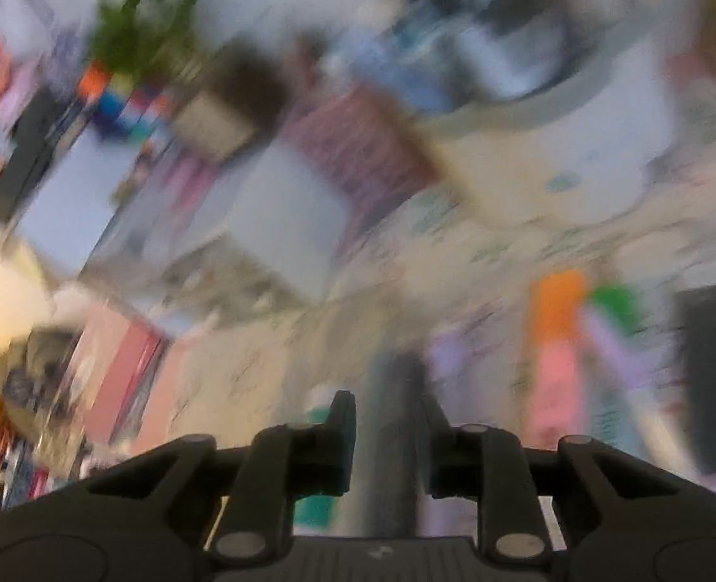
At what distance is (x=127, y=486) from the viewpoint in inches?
2.84

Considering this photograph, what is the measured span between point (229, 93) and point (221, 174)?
0.261 ft

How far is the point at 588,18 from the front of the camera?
0.168 meters

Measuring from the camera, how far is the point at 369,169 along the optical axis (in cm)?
36.0

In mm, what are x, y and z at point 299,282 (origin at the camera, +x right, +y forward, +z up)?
(-43, 348, 7)

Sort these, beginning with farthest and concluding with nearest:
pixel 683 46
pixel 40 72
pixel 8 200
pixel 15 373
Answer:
pixel 15 373 > pixel 40 72 > pixel 8 200 > pixel 683 46

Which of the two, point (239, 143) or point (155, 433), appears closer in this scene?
point (239, 143)

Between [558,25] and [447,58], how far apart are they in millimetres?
54

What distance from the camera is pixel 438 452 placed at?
95 millimetres

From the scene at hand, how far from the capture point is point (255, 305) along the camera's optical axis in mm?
377

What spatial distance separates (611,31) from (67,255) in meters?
0.392

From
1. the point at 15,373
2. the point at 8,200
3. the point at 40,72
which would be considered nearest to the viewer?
the point at 8,200

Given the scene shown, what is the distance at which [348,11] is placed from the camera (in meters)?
0.304

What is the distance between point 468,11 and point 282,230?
0.683 ft

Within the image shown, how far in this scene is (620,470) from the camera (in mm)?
71

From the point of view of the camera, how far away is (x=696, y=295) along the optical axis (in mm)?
174

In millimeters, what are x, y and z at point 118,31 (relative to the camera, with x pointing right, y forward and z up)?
(-188, 295, 201)

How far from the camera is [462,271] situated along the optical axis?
0.284 m

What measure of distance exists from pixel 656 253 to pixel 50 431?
79.5 centimetres

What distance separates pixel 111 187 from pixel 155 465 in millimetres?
355

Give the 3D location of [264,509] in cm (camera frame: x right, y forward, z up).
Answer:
(-1.4, 6.5, -3.3)

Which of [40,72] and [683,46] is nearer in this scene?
[683,46]
